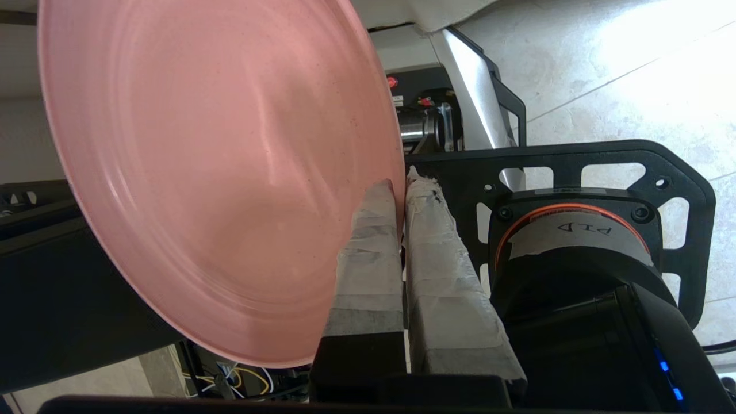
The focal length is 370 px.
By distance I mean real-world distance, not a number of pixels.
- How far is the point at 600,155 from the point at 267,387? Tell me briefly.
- Approximately 450 mm.
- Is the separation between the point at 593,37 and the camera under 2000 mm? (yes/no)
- Yes.
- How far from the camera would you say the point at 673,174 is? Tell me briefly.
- 255 mm, roughly.
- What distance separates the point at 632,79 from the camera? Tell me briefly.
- That's 825 mm.
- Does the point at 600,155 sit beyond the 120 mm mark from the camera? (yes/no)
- Yes.
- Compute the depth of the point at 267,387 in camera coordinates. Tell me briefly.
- It's about 471 mm away.
